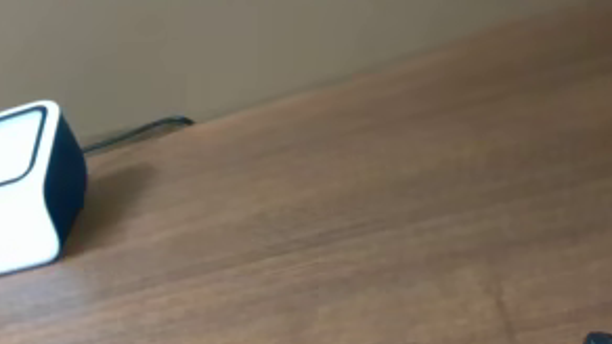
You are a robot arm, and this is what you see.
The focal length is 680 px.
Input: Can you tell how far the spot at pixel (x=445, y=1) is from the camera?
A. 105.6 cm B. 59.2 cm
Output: B
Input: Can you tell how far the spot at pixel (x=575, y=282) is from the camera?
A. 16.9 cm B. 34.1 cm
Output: B
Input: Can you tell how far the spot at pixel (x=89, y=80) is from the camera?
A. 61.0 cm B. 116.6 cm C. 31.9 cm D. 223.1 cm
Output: A
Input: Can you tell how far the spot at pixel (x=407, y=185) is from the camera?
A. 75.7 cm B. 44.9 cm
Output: B
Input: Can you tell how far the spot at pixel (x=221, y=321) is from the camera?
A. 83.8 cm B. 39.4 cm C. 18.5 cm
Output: B
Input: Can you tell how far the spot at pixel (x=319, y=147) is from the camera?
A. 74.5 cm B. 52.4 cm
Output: B
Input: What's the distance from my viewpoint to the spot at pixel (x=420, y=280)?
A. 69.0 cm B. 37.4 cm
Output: B
